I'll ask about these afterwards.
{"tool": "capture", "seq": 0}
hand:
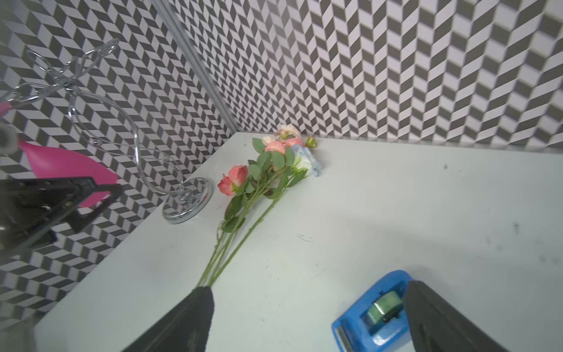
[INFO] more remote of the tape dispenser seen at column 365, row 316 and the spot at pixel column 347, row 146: spot at pixel column 347, row 146
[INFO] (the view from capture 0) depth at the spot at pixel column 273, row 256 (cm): 35.5
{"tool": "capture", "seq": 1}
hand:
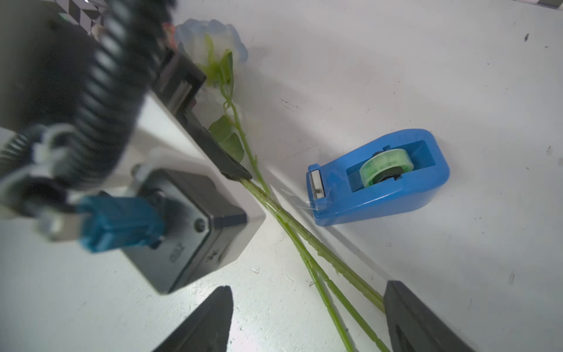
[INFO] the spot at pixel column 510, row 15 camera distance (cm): 26.9
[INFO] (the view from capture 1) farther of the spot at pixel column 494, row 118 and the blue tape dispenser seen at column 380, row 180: spot at pixel column 494, row 118
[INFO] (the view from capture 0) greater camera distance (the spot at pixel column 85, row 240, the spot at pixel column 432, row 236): spot at pixel column 85, row 240
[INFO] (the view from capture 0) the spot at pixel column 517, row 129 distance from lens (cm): 33.6
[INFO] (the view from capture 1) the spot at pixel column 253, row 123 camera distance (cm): 26.4
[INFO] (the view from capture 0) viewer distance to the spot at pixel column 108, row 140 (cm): 55.6
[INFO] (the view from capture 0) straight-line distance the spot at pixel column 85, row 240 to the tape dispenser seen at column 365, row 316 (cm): 71.7
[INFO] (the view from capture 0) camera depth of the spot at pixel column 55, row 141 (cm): 48.2
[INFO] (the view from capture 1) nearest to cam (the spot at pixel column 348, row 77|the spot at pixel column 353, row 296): spot at pixel column 353, row 296
